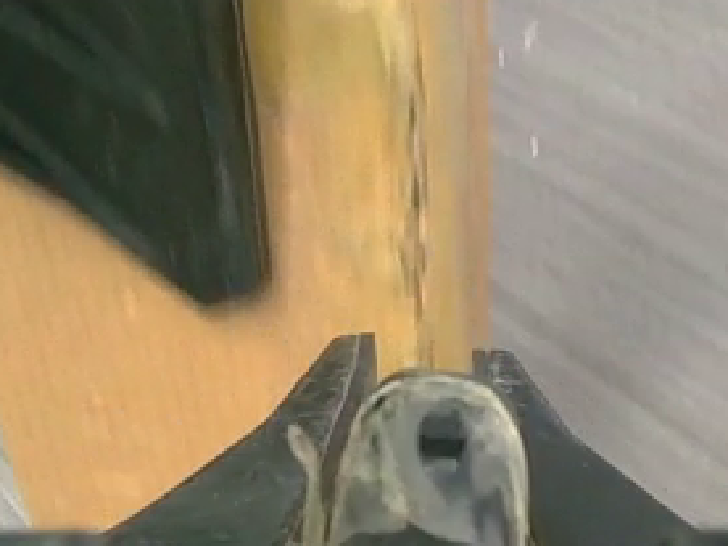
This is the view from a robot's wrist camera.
- the surface at (x=520, y=539) camera distance: 0.081m
- the surface at (x=360, y=259) camera distance: 0.168m
- the surface at (x=589, y=259) camera distance: 0.338m
